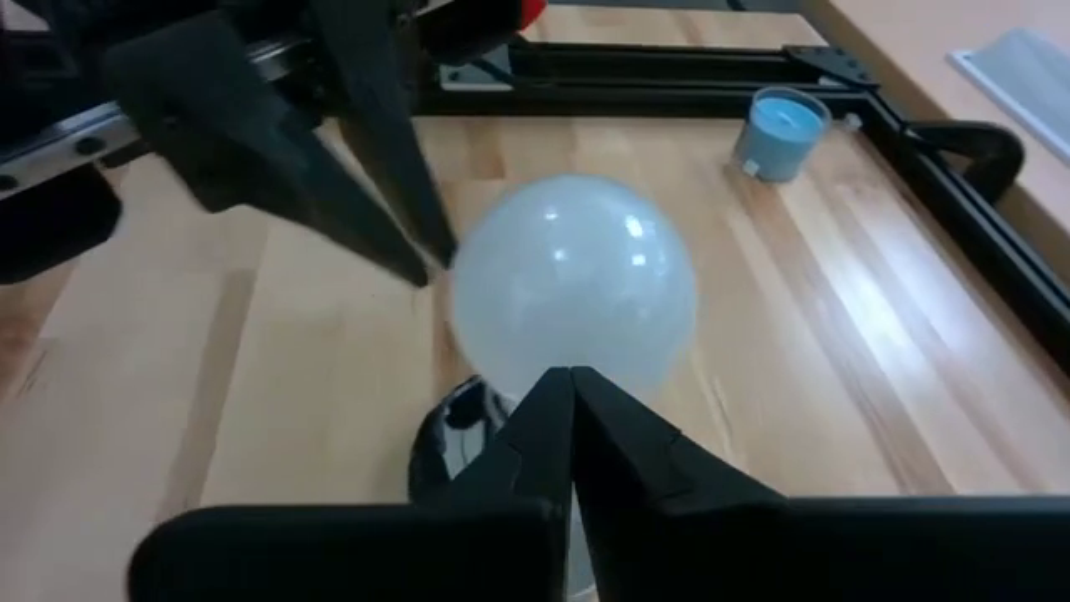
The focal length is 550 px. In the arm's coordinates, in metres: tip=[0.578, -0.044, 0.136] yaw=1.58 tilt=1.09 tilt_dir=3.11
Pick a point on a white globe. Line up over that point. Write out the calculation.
White globe: at (574, 273)
Where the gripper would land: (532, 573)
Gap right in the image ≈ -0.003 m
Gap up in the image ≈ 0.020 m
Image right, in the arm's axes = (cos(yaw), sin(yaw)) = (cos(1.58), sin(1.58)) = (-0.009, 1.000)
Image up, in the arm's axes = (-sin(yaw), cos(yaw)) = (-1.000, -0.009)
Move = gap right * image right + gap up * image up = -0.003 * (-0.009, 1.000) + 0.020 * (-1.000, -0.009) = (-0.020, -0.003) m
Goal = tip + move = (0.578, -0.044) + (-0.020, -0.003) = (0.558, -0.047) m
Length of the move = sqrt((-0.020)^2 + (-0.003)^2) = 0.02022 m
Already lined up (within 0.02 m)? 0.02022 >= 0.02, so no
